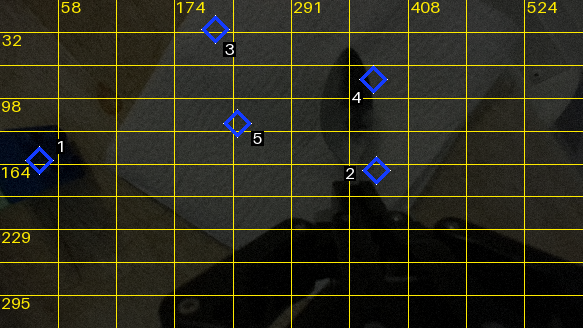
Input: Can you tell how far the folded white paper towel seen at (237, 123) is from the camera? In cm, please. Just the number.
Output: 17.9
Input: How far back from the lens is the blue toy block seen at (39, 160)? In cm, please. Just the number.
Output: 16.4
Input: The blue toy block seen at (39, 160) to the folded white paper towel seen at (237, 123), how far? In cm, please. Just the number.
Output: 9.8
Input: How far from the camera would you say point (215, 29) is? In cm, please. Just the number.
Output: 16.8
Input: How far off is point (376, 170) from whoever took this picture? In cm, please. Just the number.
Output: 17.6
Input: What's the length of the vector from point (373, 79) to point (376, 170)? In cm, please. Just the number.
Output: 4.7
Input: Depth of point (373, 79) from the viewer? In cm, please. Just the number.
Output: 16.8
